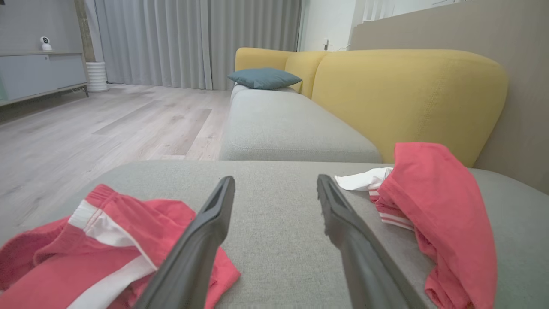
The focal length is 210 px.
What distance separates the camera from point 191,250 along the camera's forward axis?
0.214ft

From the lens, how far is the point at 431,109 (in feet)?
2.03

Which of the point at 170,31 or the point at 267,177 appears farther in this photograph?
the point at 170,31

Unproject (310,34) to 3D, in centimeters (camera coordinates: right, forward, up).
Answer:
(46.7, 267.6, 167.0)

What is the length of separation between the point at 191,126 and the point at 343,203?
1844mm

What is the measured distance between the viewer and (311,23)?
2.65 meters

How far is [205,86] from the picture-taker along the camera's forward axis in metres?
3.49

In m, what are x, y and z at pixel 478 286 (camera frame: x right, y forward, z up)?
(0.204, 0.197, -0.124)

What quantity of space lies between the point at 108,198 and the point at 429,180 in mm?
346

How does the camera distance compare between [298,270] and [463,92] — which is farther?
[463,92]

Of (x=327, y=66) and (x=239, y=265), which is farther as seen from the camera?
(x=327, y=66)

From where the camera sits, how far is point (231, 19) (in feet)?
10.32

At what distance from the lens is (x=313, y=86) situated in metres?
1.64

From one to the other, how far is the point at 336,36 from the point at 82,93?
9.984 ft

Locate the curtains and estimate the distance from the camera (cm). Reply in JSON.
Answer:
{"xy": [192, 43], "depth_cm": 319.5}

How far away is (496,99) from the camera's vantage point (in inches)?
24.06

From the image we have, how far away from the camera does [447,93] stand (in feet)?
1.95

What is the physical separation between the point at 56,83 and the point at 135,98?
71.8cm
